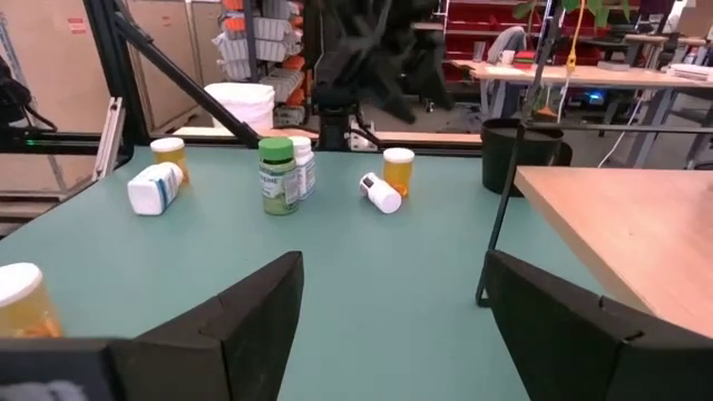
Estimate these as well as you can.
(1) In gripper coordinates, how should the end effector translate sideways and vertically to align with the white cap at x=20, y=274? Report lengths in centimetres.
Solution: To line the gripper up with the white cap at x=20, y=274 in its own frame, it should move 26.4 centimetres to the left and 8.9 centimetres down.
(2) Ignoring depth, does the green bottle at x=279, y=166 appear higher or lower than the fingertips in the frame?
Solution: The green bottle at x=279, y=166 is higher in the frame.
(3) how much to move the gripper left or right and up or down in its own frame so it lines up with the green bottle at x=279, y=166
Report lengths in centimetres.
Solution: It's 11.2 centimetres to the left and 6.3 centimetres down.
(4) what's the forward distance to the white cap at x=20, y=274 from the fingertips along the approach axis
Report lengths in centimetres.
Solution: It's 13.5 centimetres.
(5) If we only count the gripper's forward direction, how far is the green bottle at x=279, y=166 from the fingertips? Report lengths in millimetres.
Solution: Approximately 347 millimetres.
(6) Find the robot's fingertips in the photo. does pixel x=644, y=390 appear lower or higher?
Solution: Pixel x=644, y=390 is lower in the photo.
